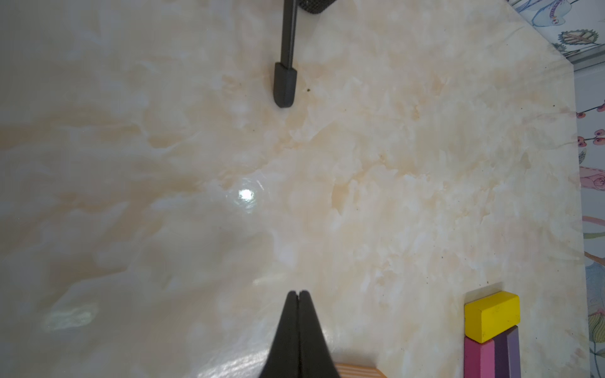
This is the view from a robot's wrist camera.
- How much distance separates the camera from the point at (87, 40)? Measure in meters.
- roughly 0.091 meters
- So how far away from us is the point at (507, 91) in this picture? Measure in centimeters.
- roughly 29.2 centimeters
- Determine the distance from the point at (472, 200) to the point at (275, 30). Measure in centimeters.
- roughly 25.6 centimeters
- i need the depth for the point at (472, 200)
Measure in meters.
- roughly 0.236 meters
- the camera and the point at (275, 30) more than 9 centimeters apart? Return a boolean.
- true
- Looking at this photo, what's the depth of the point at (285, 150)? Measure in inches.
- roughly 5.2 inches
